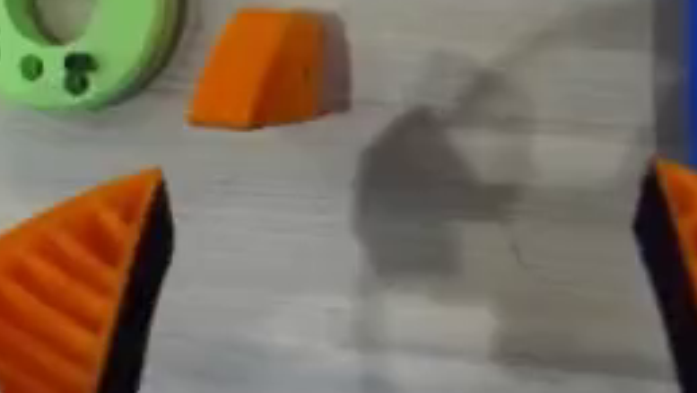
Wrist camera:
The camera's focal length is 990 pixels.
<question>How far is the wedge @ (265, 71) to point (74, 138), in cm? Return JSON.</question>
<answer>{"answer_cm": 12.8}</answer>
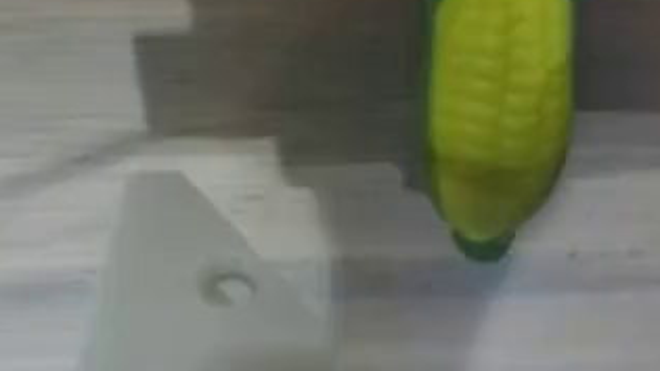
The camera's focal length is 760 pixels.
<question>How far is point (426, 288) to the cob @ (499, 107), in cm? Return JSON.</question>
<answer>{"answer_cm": 8.8}</answer>
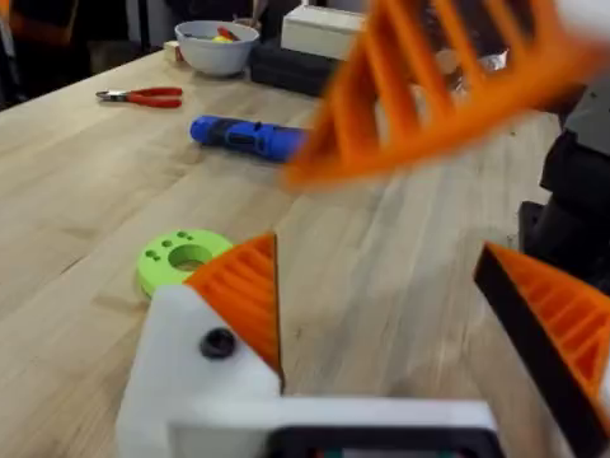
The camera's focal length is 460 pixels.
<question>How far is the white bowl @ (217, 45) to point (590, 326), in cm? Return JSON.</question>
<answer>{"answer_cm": 73.3}</answer>
